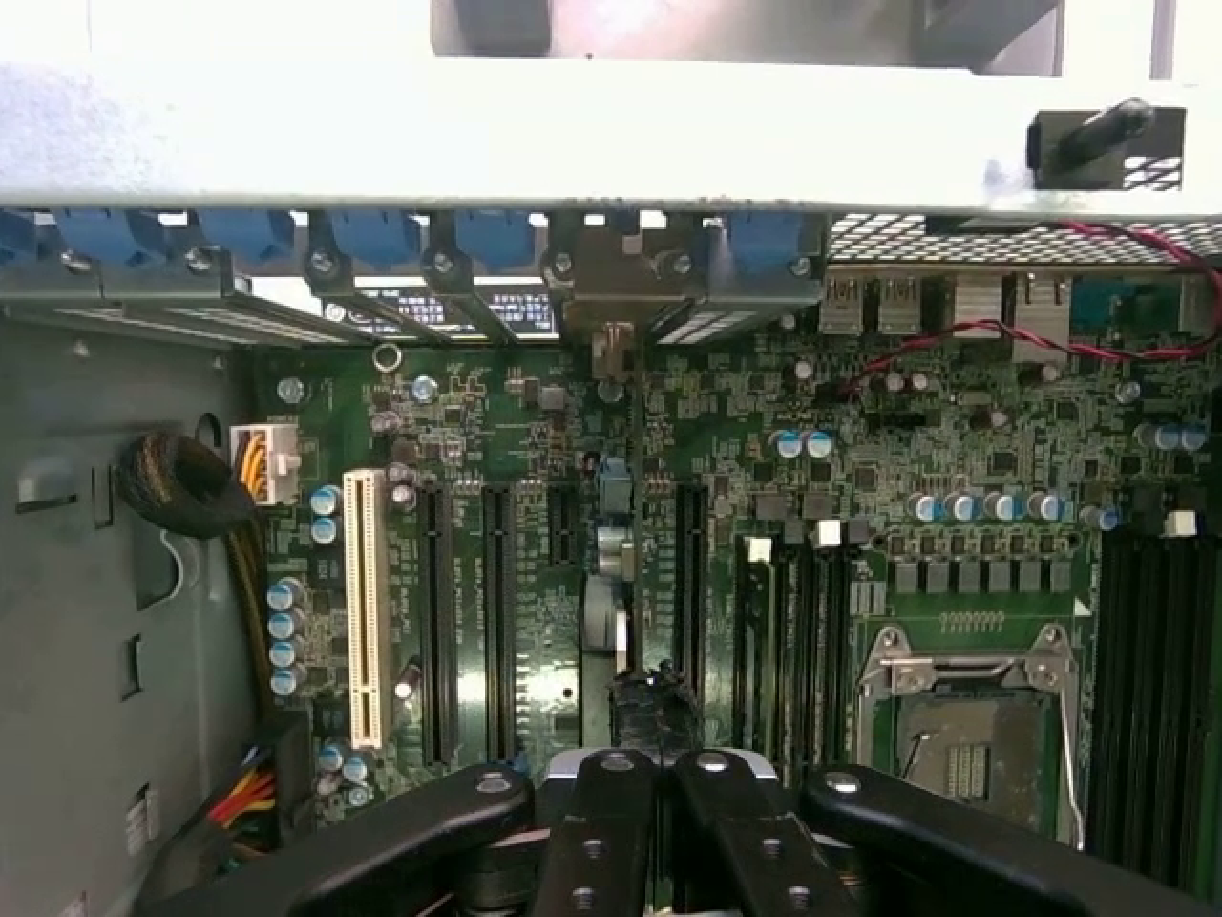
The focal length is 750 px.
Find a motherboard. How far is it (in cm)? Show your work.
Pixel: (863, 572)
Edges: (269, 558), (1164, 588)
Apparent size = sqrt((1164 - 269)^2 + (588 - 558)^2) = 896 px
Real size: about 29.5 cm
Distance = focal length * real size / apparent size = 750 * 29.5 / 896 = 24.7 cm
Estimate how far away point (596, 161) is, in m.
0.09
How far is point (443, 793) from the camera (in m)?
0.10
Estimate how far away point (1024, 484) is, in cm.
24.6
